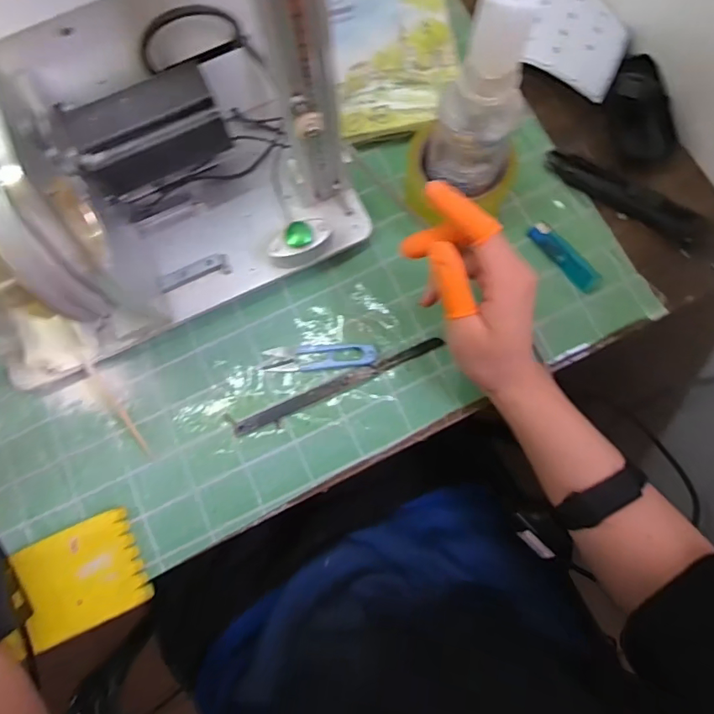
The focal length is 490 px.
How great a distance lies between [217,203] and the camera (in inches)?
18.34

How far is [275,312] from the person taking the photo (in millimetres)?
458

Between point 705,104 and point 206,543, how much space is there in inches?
23.62

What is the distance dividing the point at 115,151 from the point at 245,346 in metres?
0.186

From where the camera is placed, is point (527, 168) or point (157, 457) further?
point (527, 168)

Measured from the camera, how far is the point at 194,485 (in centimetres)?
42.5

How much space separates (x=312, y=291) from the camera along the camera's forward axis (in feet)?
1.507

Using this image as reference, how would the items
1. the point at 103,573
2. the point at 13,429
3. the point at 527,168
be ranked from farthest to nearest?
the point at 527,168, the point at 13,429, the point at 103,573

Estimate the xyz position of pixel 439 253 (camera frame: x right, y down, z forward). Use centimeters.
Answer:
(5.8, -7.2, 34.1)

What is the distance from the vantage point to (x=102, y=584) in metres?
0.397

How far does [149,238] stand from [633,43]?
503mm

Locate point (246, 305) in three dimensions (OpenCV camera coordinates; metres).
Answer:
(-0.104, -0.048, 0.459)

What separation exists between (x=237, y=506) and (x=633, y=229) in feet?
1.459

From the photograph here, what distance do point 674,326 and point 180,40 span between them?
2.033 ft

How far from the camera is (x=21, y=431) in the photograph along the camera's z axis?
44.2cm

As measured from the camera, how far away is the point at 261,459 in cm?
42.7

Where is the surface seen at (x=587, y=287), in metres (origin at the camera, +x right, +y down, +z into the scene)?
(0.210, -0.063, 0.446)

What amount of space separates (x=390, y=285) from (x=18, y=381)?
1.121 feet

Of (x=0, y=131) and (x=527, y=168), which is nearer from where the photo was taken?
(x=0, y=131)

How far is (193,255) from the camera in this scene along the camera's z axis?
453mm

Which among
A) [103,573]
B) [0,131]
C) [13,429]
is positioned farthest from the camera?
[13,429]

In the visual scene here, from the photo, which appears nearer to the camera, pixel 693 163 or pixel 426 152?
pixel 426 152

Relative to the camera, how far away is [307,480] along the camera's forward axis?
16.61 inches
